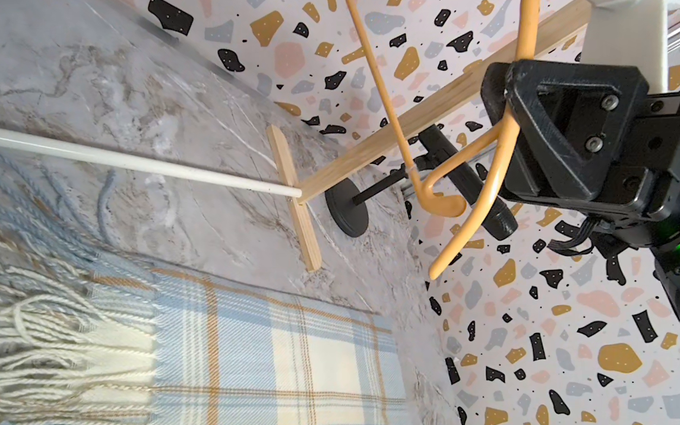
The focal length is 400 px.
- Based on this photo, what's the distance between pixel (278, 173) and pixel (82, 155)?
A: 28.1 centimeters B: 13.5 centimeters
- A
- How far is pixel (476, 15) away from pixel (343, 235)?
A: 20.4 centimeters B: 38.1 centimeters
- B
- quick check: pixel (82, 155) or pixel (278, 173) closer to cam?
A: pixel (278, 173) B: pixel (82, 155)
- B
- Is pixel (76, 95) located more distant from the camera compared to pixel (349, 316)?
A: No B: Yes
- A
- Estimate how far from the lens pixel (476, 15) is.
A: 15.7 centimeters B: 67.3 centimeters C: 32.5 centimeters
- B
- What distance separates pixel (76, 95) from pixel (252, 41)?
A: 27.3 centimeters B: 18.1 centimeters C: 41.1 centimeters
- A
